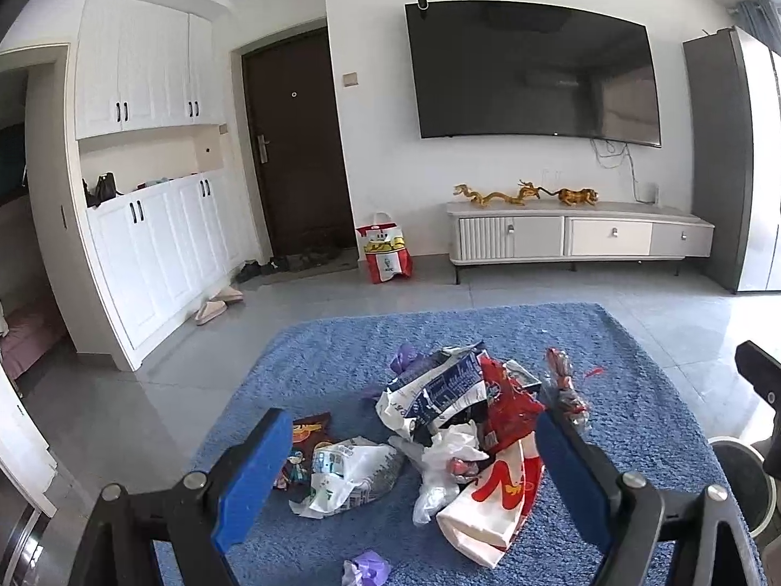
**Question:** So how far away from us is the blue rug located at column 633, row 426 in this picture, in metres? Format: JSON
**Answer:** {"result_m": 0.297}

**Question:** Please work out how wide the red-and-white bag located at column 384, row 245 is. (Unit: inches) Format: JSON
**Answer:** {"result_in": 9.7}

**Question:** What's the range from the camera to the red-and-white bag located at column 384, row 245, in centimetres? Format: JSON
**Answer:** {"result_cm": 184.5}

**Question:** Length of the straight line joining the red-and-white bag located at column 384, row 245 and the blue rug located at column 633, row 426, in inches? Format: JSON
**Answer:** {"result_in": 66.5}

